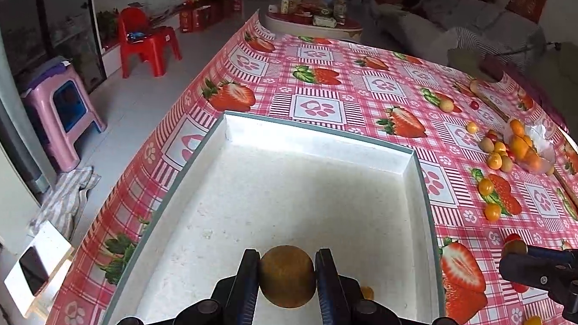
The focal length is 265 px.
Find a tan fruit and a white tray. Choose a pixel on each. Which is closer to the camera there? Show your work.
Tan fruit: pixel (288, 276), depth ≈ 10.4 cm
White tray: pixel (409, 157), depth ≈ 25.6 cm
Comparison: 10.4 < 25.6
Closer to the camera: tan fruit
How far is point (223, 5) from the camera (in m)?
2.789
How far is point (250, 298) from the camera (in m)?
0.089
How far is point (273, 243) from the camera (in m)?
0.203
